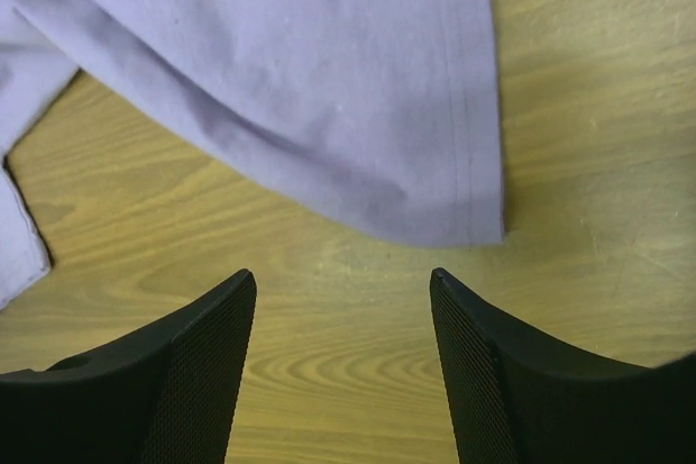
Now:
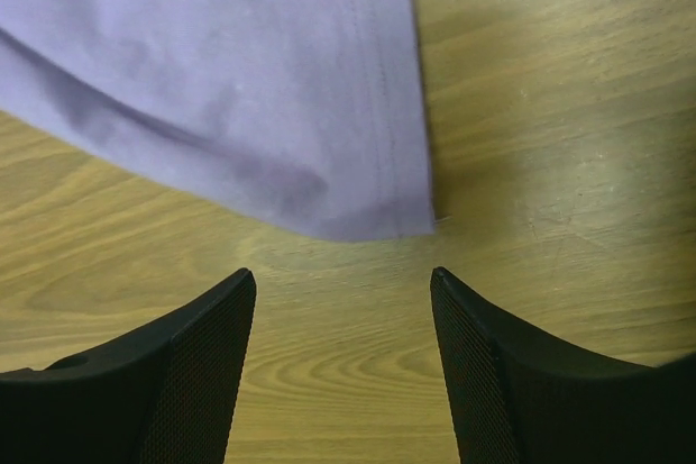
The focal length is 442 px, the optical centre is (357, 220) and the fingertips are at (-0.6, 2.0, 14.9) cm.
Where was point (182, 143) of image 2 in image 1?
[289, 152]
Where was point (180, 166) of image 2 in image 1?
[286, 172]
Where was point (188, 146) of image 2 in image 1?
[293, 155]
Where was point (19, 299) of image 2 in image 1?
[132, 280]
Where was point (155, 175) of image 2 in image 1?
[262, 179]
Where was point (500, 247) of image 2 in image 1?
[565, 263]
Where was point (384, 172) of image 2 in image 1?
[460, 186]
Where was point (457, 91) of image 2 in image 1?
[531, 118]
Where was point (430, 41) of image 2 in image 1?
[509, 73]
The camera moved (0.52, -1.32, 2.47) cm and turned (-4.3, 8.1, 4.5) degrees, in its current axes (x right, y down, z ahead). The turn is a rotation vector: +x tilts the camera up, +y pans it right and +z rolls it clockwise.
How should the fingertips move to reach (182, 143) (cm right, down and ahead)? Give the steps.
Match in image 1: (289, 152)
Lens distortion: small
With the camera's turn undone = (289, 152) rotated by (4.3, -8.1, -4.5) degrees = (215, 123)
Shift in x = 215 - 182 = 33 px
Pixels from centre = 215 - 357 = -142 px
Depth = (focal length * move right - pixels from centre * move ahead) / shift = (442 * 0.52 - (-142) * 2.47) / 33 = (229.84 - (-350.74)) / 33 = 580.58 / 33 = 17.6 cm
Right of the camera = (x - centre x) * depth / focal length = (182 - 357) * 17.6 / 442 = -7.0 cm
Down from the camera = (y - centre y) * depth / focal length = (143 - 220) * 17.6 / 442 = -3.1 cm
Offset = (right, down, depth) - fingertips = (-7.0, -3.1, 17.6) - (-0.6, 2.0, 14.9) = (-6.4, -5.1, 2.7) cm
Between the fingers? no
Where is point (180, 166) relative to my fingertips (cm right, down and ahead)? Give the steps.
Match in image 1: (286, 172)
Lens distortion: small
With the camera's turn undone = (286, 172) rotated by (4.3, -8.1, -4.5) degrees = (214, 144)
Shift in x = 214 - 180 = 34 px
Pixels from centre = 214 - 357 = -143 px
Depth = (focal length * move right - pixels from centre * move ahead) / shift = (442 * 0.52 - (-143) * 2.47) / 34 = (229.84 - (-353.21)) / 34 = 583.05 / 34 = 17.1 cm
Right of the camera = (x - centre x) * depth / focal length = (180 - 357) * 17.1 / 442 = -6.8 cm
Down from the camera = (y - centre y) * depth / focal length = (166 - 220) * 17.1 / 442 = -2.1 cm
Offset = (right, down, depth) - fingertips = (-6.8, -2.1, 17.1) - (-0.6, 2.0, 14.9) = (-6.2, -4.1, 2.2) cm
Between the fingers? no
